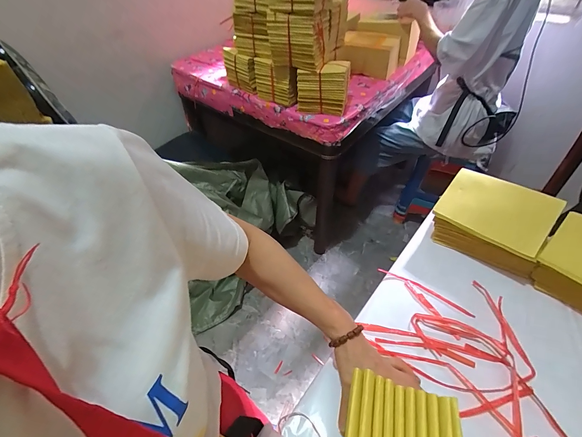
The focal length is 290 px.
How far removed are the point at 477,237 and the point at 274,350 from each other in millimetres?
1036

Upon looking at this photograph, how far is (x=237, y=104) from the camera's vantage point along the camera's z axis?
1.263 metres

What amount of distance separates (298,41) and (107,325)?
0.978m

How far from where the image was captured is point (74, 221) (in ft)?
0.531

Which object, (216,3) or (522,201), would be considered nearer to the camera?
(522,201)

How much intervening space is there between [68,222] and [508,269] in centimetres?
61.5

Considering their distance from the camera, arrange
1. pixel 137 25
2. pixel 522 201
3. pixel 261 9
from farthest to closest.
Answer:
1. pixel 137 25
2. pixel 261 9
3. pixel 522 201

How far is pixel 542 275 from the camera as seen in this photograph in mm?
480

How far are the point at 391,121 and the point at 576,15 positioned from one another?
861mm

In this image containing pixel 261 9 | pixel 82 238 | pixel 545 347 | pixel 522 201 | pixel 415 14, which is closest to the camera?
pixel 82 238

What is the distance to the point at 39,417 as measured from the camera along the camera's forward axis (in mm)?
127

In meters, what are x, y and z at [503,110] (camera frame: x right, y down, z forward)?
(0.862, -0.436, 1.184)

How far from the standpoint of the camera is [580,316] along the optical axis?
451mm

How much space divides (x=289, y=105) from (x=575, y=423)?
1074mm

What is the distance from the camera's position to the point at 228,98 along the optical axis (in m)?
1.292

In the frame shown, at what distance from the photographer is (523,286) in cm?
48.7

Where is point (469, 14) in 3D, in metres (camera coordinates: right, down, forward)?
(0.596, -0.680, 0.972)

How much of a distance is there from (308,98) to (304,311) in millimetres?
850

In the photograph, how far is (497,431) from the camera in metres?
0.364

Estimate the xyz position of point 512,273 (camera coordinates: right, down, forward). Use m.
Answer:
(0.384, 0.095, 0.505)

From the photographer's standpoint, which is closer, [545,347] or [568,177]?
[545,347]

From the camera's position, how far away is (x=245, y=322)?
1.401 m

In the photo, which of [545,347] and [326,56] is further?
[326,56]
